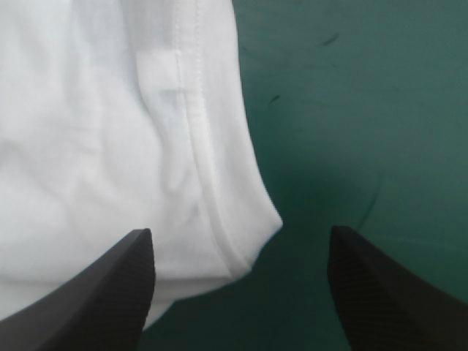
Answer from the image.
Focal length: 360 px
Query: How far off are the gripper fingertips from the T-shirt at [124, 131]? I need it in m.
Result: 0.068 metres
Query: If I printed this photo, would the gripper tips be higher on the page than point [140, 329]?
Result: yes
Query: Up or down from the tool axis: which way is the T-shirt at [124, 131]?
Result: up
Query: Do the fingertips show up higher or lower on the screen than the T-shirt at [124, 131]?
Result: lower
